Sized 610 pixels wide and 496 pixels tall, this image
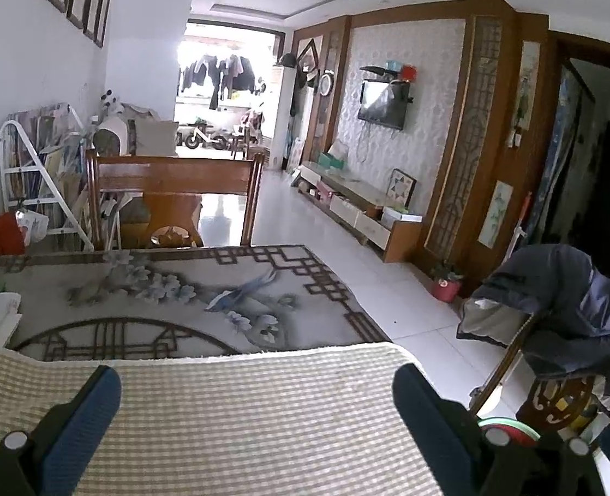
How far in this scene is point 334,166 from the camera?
4043 millimetres

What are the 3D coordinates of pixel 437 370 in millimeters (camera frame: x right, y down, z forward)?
(759, 655, 1687)

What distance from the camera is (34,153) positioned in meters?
0.742

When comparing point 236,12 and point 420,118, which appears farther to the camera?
point 236,12

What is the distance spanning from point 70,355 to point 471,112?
2.964 meters

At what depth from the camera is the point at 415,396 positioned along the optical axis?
93mm

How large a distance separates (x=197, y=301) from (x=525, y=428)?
0.693 metres

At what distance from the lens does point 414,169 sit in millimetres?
3061

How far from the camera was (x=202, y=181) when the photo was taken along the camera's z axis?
74.0 cm

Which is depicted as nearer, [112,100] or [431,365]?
[431,365]

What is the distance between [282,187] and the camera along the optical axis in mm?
4343

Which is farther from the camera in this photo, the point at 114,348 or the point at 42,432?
the point at 114,348

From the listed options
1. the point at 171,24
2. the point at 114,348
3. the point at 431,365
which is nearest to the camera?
the point at 114,348

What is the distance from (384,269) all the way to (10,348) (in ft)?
8.611

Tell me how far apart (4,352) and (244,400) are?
33.4 cm

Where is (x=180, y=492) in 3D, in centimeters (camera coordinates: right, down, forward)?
(-11.4, 24.0, 24.9)

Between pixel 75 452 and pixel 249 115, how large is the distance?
580.3cm

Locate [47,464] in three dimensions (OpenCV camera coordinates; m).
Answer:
(-0.058, 0.049, 0.048)

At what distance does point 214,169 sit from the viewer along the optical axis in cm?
74.2

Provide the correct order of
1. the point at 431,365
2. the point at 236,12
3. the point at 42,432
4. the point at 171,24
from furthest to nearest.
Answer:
the point at 236,12 > the point at 171,24 > the point at 431,365 > the point at 42,432

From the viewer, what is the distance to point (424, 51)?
9.247 feet

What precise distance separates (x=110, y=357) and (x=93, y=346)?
0.035 meters

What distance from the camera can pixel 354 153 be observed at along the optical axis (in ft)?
12.630
